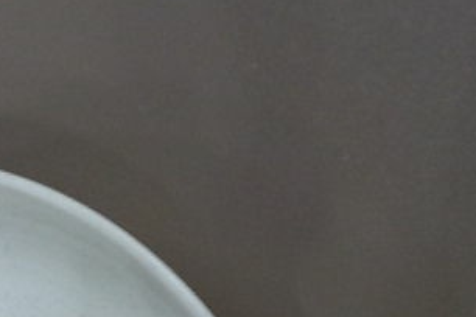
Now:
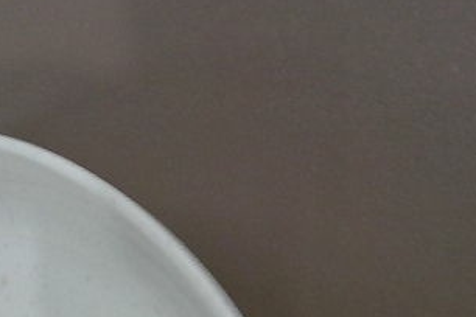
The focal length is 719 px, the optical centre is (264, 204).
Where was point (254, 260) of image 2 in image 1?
out of view
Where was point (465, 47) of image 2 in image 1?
out of view
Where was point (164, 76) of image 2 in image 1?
out of view
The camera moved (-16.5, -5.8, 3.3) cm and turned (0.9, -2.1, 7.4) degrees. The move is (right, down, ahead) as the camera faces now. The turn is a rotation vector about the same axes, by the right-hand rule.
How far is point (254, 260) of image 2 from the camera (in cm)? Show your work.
Match in image 1: out of view, so can't triangulate
Depth ≈ 18.8 cm
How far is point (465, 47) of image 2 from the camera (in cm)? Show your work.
Match in image 1: out of view, so can't triangulate
Depth ≈ 16.9 cm
